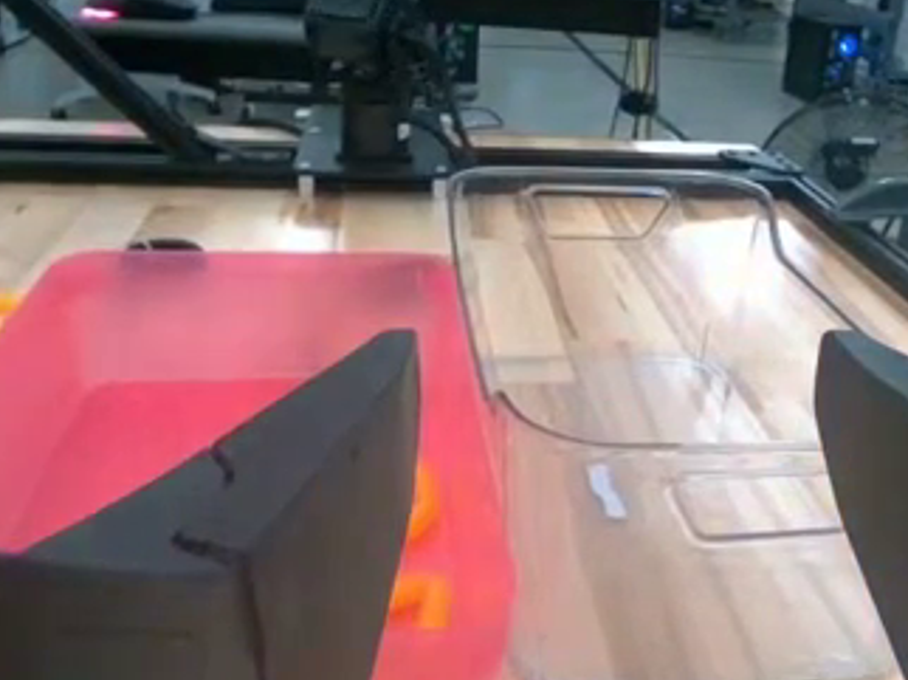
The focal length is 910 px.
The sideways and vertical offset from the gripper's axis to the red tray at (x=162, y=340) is 20 cm left and 16 cm down.
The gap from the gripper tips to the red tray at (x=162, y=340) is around 39 cm.
